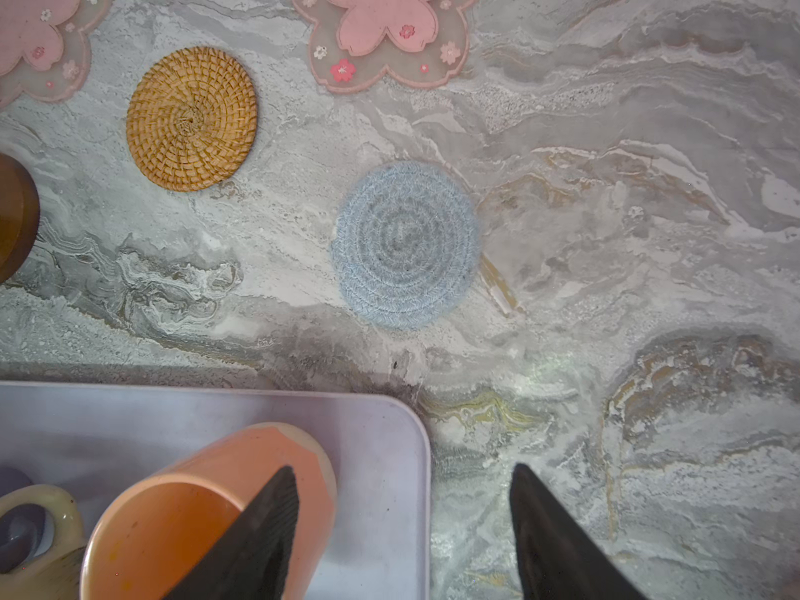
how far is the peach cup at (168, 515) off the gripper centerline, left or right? 125 millimeters left
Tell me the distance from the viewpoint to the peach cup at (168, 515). around 181 millimeters
